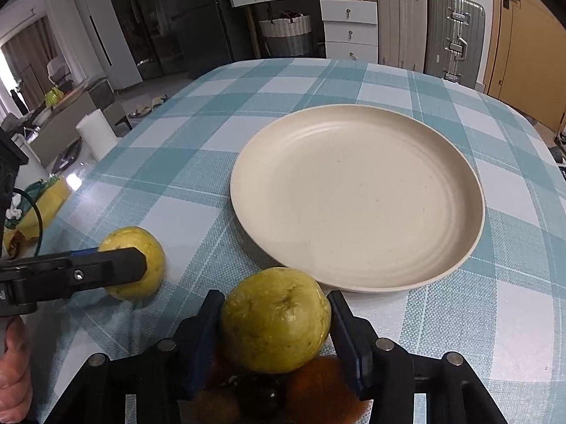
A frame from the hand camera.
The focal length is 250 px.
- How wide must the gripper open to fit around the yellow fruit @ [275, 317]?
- 0.045 m
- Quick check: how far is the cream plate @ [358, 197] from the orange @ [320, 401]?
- 0.144 m
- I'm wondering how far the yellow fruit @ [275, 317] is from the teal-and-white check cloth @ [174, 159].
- 0.239 m
